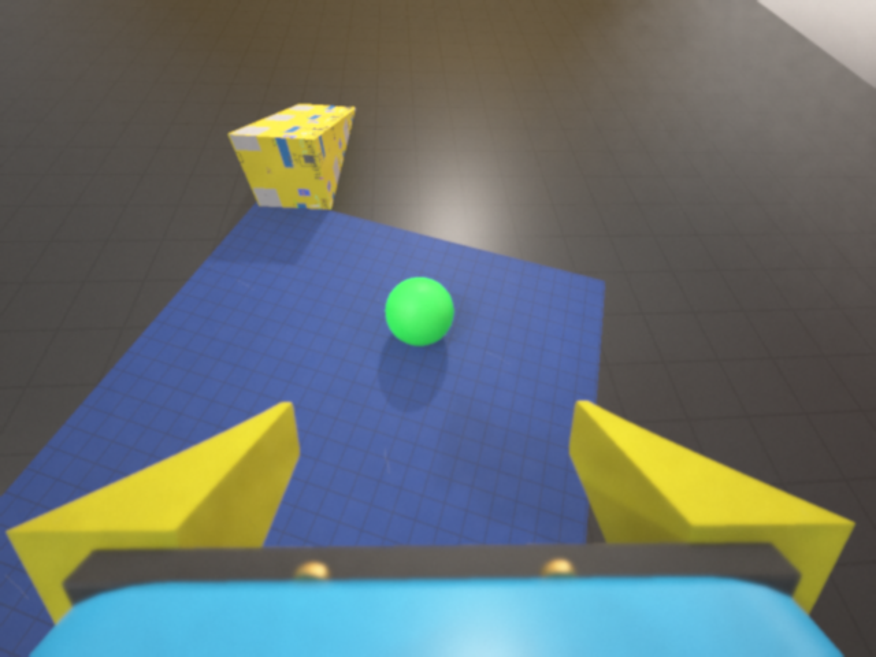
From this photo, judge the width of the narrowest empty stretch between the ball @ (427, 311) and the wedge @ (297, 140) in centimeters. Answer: 11cm
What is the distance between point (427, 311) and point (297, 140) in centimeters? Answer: 15cm
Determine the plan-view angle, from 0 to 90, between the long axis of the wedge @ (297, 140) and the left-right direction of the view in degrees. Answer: 89 deg
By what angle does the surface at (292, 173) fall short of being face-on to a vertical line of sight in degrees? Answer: 90 deg
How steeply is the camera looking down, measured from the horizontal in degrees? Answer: 58 deg
